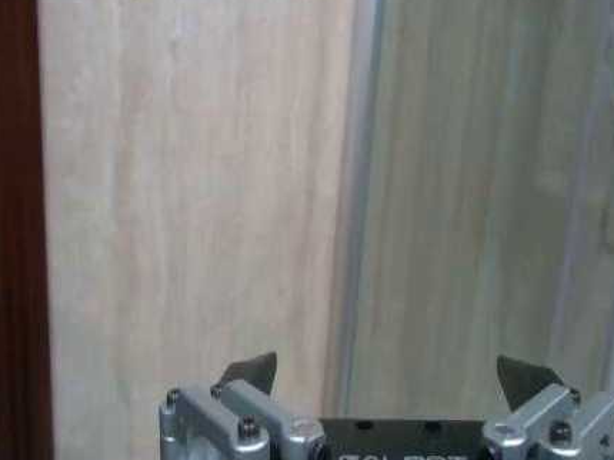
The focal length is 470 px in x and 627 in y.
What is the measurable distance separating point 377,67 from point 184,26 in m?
0.343

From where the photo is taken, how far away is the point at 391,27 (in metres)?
0.758

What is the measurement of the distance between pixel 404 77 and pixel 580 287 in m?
0.361

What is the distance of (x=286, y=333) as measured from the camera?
0.773m

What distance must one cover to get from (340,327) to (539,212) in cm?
37.4

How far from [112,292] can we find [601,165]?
0.622 metres

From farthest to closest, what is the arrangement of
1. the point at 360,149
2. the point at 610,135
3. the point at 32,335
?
1. the point at 360,149
2. the point at 610,135
3. the point at 32,335

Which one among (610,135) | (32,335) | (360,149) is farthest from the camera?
(360,149)

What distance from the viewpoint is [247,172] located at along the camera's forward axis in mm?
658

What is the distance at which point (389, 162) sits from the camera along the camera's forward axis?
78.0 cm

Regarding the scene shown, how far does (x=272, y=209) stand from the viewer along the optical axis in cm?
70.4

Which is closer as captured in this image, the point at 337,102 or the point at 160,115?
the point at 160,115

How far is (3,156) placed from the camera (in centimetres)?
43.4

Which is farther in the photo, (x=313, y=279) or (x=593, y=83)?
(x=313, y=279)

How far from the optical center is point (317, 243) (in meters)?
0.796

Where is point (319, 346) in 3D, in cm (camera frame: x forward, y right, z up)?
(84.1, 2.6, -15.5)

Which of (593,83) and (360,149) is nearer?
(593,83)

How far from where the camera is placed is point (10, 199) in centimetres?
44.4

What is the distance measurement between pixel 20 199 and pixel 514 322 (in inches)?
24.44

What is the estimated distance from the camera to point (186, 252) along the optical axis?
1.997ft

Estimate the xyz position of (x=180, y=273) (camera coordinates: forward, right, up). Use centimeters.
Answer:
(60.7, -15.4, -4.0)

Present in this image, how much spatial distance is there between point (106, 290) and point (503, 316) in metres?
0.536

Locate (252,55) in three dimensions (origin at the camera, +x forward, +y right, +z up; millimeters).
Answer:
(629, -70, 175)
